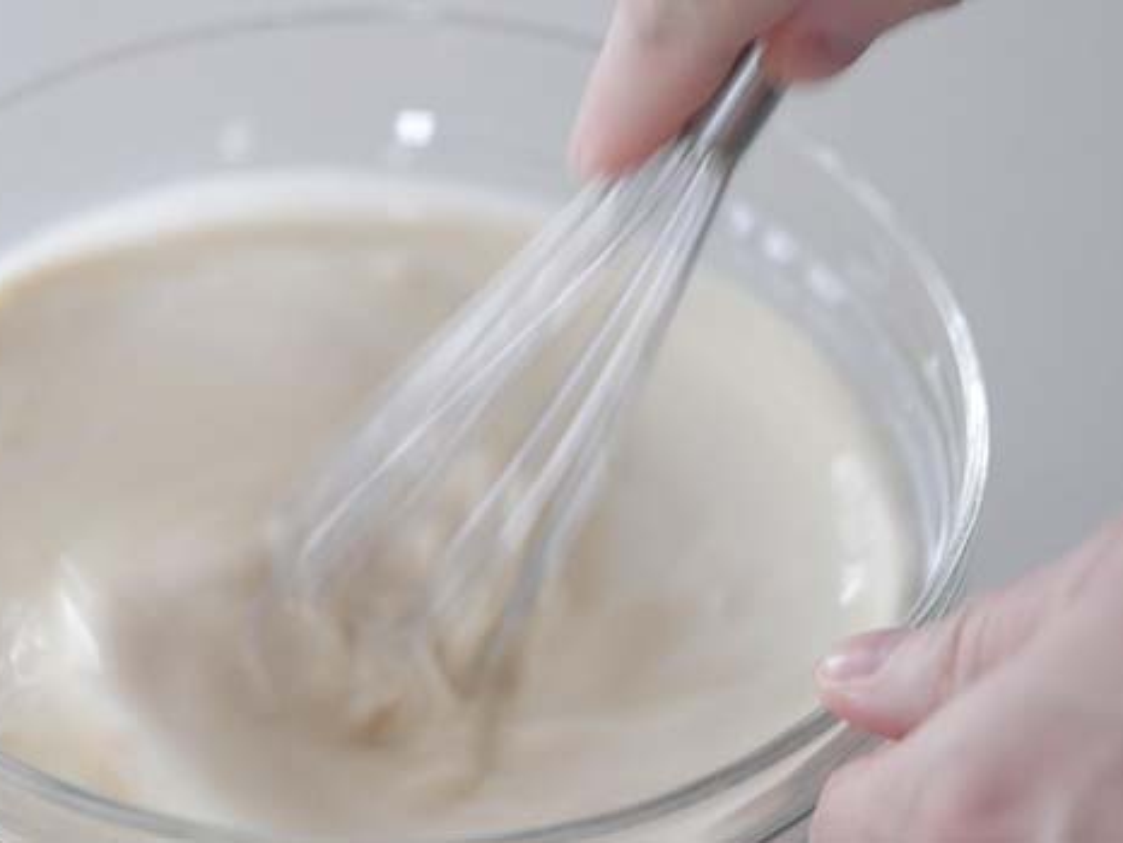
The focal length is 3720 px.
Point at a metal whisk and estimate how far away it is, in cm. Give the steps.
Position in the image: (497, 434)
Edge pixels: (348, 646), (757, 49)
Size in the image = √((757 − 348)² + (646 − 49)²) = 724 px
True size ≈ 12.5 cm
Distance = focal length × true size ÷ size in the image = 3720 × 12.5 ÷ 724 = 64.2 cm
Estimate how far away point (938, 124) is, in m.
0.765
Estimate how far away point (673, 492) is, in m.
0.667
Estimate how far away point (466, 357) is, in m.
0.646
